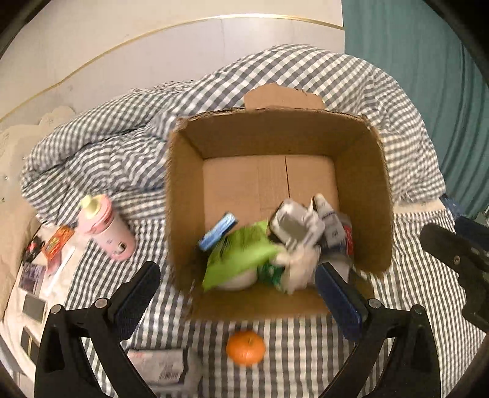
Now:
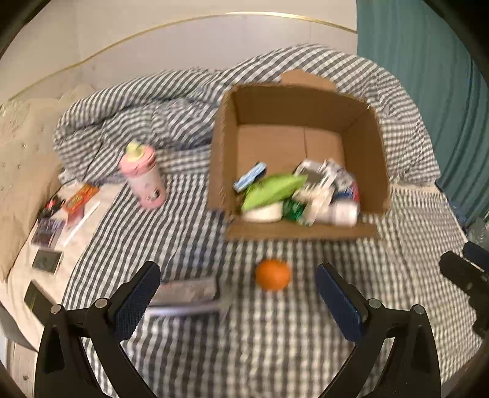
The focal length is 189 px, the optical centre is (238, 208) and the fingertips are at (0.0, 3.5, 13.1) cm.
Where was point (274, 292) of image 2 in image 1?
[248, 365]
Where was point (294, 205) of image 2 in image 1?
[271, 269]
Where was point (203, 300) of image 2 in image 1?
[169, 381]
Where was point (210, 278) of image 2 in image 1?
[180, 350]
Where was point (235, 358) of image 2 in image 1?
out of view
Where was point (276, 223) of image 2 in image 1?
[249, 291]
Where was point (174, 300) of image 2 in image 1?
[144, 374]
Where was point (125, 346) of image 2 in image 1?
out of view
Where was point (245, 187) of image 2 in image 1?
[211, 246]
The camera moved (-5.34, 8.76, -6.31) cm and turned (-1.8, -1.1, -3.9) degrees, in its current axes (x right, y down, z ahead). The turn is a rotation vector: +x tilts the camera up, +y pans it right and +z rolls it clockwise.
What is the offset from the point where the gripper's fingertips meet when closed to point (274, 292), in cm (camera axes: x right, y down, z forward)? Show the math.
Match in image 1: (248, 365)
Lens distortion: too large to triangulate
Estimated depth ≈ 27.8 cm
Right of the camera ≈ 5.8 cm
Down from the camera ≈ 13.5 cm
From the fingertips = (right, down, depth) - fingertips = (5.8, 13.5, 27.8) - (0.0, 3.5, 13.1) = (5.8, 10.0, 14.7) cm
Would the fingertips close on that exact spot? no
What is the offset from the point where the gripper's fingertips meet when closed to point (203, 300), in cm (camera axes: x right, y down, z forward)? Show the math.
Match in image 1: (169, 381)
Lens distortion: too large to triangulate
Estimated depth ≈ 23.2 cm
Right of the camera ≈ -4.7 cm
Down from the camera ≈ 12.5 cm
From the fingertips = (right, down, depth) - fingertips = (-4.7, 12.5, 23.2) - (0.0, 3.5, 13.1) = (-4.7, 9.0, 10.1) cm
Would the fingertips close on that exact spot? no
